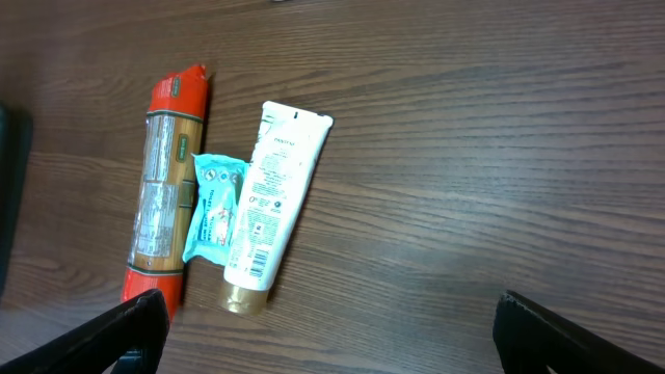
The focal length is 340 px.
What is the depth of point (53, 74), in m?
0.564
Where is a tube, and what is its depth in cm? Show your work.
Position in the image: (294, 129)
Opposite edges: (247, 314), (299, 109)
Size in pixels = √((299 - 247)² + (314 - 109)²) = 211 px
Actual size ≈ 21.3 cm
Distance = focal length × actual size / size in pixels = 340 × 21.3 / 211 = 34.3 cm
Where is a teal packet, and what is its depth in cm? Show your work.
Position in the image: (220, 169)
Opposite edges: (209, 260), (221, 155)
Size in pixels = √((221 - 209)² + (260 - 155)²) = 106 px
Actual size ≈ 11.6 cm
Distance = focal length × actual size / size in pixels = 340 × 11.6 / 106 = 37.2 cm
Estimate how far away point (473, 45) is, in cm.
31.4
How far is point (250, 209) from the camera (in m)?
0.335
